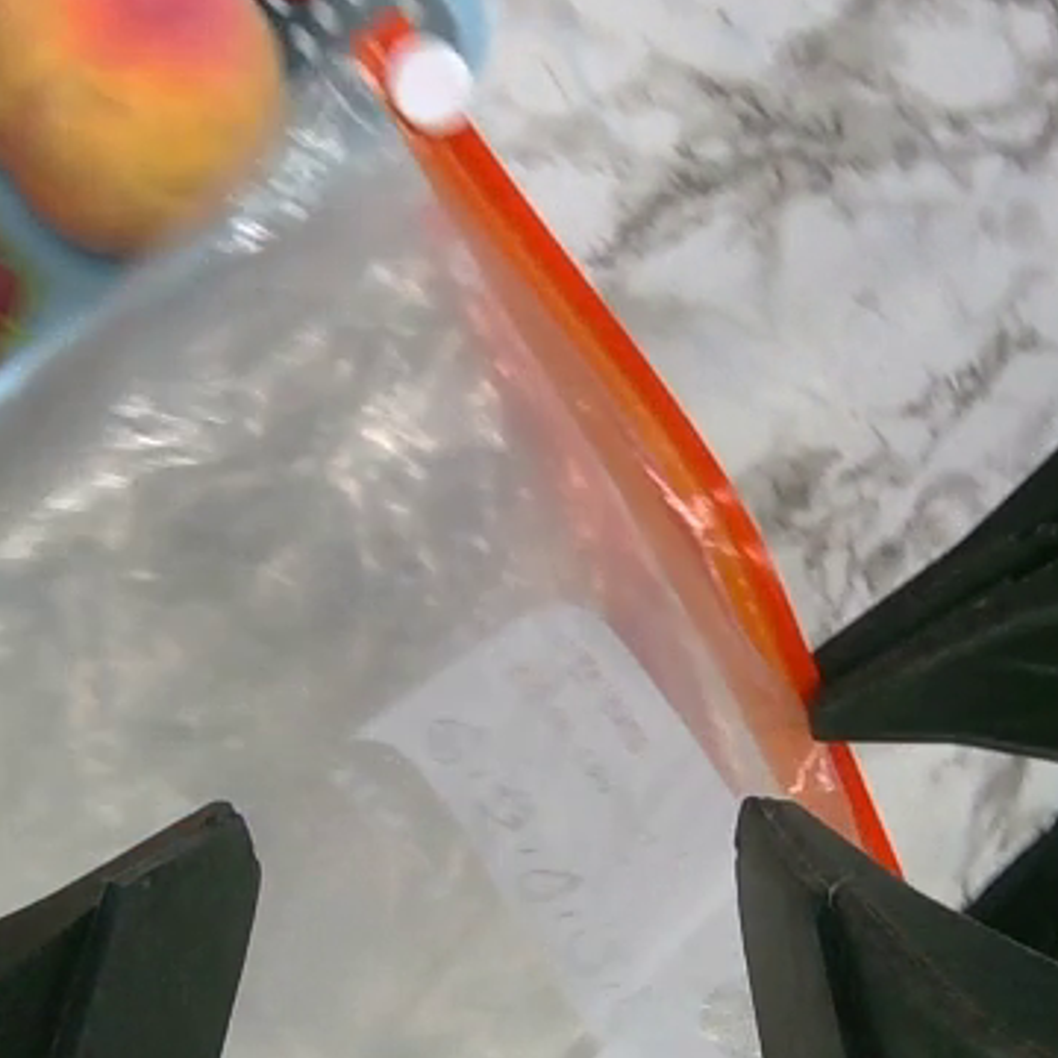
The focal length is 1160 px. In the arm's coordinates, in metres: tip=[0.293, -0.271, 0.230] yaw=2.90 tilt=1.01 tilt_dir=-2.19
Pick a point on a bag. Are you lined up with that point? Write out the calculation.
Bag: pixel (351, 545)
Going straight down, the gripper lands at: (143, 768)
Gap right in the picture ≈ 0.061 m
Gap up in the picture ≈ 0.069 m
Picture right, in the arm's axes = (cos(yaw), sin(yaw)) = (cos(2.90), sin(2.90)) = (-0.971, 0.239)
Picture up, in the arm's axes = (-sin(yaw), cos(yaw)) = (-0.239, -0.971)
Move = gap right * picture right + gap up * picture up = 0.061 * (-0.971, 0.239) + 0.069 * (-0.239, -0.971) = (-0.076, -0.052) m
Goal = tip + move = (0.293, -0.271) + (-0.076, -0.052) = (0.217, -0.323) m
Distance to move = sqrt((-0.076)^2 + (-0.052)^2) = 0.092 m
Lined up (within 0.02 m)? 0.092 >= 0.02, so no
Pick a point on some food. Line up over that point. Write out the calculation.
Food: pixel (116, 83)
Going straight down, the gripper lands at: (143, 768)
Gap right in the picture ≈ -0.024 m
Gap up in the picture ≈ 0.158 m
Picture right, in the arm's axes = (cos(yaw), sin(yaw)) = (cos(2.90), sin(2.90)) = (-0.971, 0.239)
Picture up, in the arm's axes = (-sin(yaw), cos(yaw)) = (-0.239, -0.971)
Move = gap right * picture right + gap up * picture up = -0.024 * (-0.971, 0.239) + 0.158 * (-0.239, -0.971) = (-0.014, -0.159) m
Goal = tip + move = (0.293, -0.271) + (-0.014, -0.159) = (0.279, -0.430) m
Distance to move = sqrt((-0.014)^2 + (-0.159)^2) = 0.160 m
Lined up to begin with (within 0.02 m)? 0.160 >= 0.02, so no
